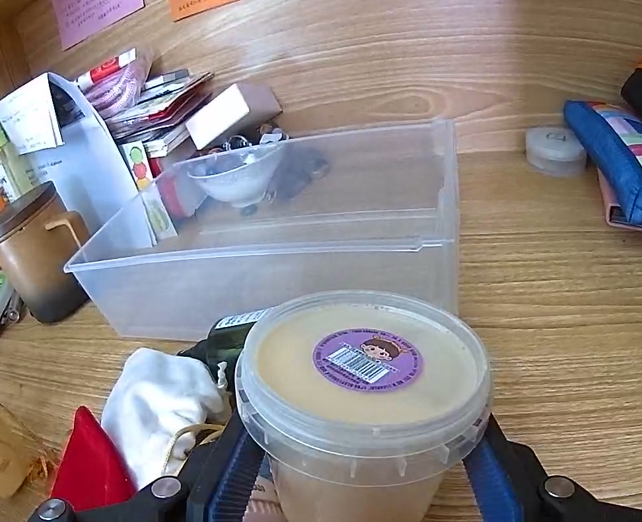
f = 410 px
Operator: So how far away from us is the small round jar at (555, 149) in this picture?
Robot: 326 millimeters
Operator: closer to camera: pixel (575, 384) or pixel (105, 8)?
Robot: pixel (575, 384)
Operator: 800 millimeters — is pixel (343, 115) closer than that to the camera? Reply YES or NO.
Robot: YES
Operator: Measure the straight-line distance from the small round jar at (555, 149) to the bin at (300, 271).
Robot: 285 millimeters
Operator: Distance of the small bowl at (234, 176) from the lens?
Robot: 367 millimeters
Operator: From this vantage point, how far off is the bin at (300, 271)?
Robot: 194 millimeters
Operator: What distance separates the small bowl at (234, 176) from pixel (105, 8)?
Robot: 304 millimeters
